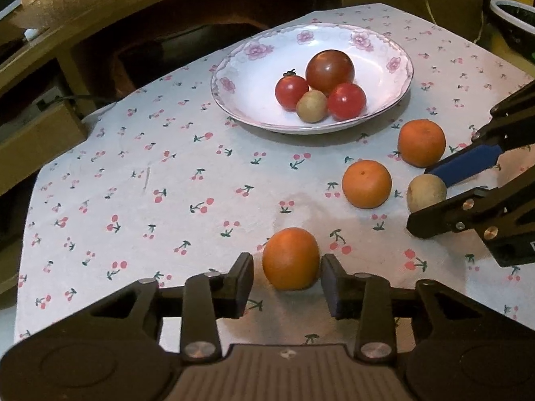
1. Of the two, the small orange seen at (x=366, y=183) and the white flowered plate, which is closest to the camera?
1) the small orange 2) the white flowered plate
1
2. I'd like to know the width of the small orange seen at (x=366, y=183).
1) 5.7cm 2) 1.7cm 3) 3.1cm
3
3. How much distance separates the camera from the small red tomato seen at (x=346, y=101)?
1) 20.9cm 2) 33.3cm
1
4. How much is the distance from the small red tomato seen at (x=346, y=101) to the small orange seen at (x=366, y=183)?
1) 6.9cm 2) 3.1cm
1
